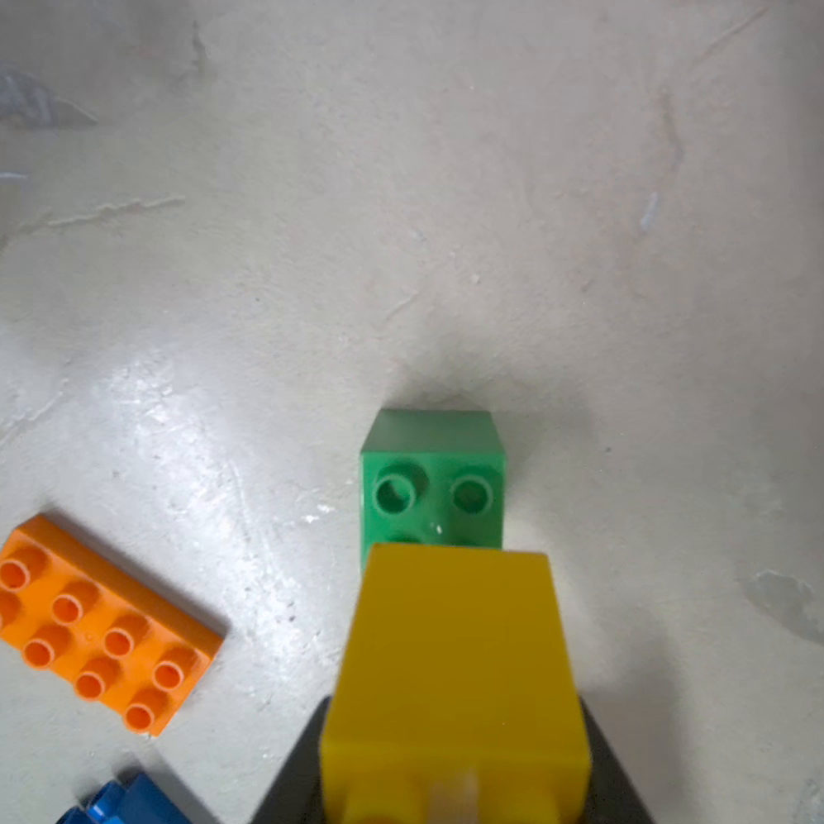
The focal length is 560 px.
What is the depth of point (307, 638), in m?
0.17
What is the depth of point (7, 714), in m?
0.18
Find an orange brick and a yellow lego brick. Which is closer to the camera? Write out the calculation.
Orange brick: pixel (89, 627), depth ≈ 16.0 cm
Yellow lego brick: pixel (453, 748), depth ≈ 7.1 cm
Compare the depths: 7.1 < 16.0
Answer: yellow lego brick
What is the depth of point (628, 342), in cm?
15.5
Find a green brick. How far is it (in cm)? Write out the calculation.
Location: (431, 455)
Endpoints: (362, 485), (503, 485)
Size in pixels = 503 - 362 = 141 px
Real size ≈ 3.1 cm
Depth = focal length · real size / size in pixels = 560 · 3.1 / 141 = 12.3 cm
